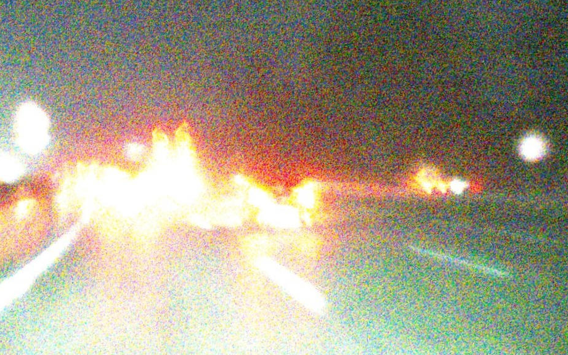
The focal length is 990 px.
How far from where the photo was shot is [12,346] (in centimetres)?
867

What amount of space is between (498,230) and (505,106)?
4282 mm

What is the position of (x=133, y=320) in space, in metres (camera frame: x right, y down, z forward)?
(-1.64, 1.48, 10.73)

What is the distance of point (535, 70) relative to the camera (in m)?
36.5

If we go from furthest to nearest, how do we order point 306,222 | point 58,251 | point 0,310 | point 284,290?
1. point 306,222
2. point 58,251
3. point 284,290
4. point 0,310

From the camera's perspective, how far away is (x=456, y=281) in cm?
1494

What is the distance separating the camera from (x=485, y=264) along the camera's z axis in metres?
17.8

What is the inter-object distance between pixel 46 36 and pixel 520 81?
1717 centimetres

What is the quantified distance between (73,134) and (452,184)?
15.9 metres

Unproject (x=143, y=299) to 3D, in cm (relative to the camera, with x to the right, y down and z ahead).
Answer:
(-176, 145, 1232)

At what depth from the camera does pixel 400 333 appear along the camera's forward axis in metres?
9.99

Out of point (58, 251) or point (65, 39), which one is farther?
point (65, 39)

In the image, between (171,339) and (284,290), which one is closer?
(171,339)

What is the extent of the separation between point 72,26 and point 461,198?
1736cm

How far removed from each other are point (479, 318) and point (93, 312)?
4.35 metres

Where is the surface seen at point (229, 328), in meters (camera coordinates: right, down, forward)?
(-0.55, 1.46, 10.07)

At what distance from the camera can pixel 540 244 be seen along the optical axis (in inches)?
1440

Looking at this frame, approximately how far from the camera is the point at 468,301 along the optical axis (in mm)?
12837

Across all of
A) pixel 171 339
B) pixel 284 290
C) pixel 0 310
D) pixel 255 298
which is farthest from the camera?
pixel 284 290

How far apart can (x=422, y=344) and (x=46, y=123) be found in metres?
28.4

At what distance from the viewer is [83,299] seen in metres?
12.1

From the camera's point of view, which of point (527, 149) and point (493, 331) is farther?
point (527, 149)

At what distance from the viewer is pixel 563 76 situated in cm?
3466
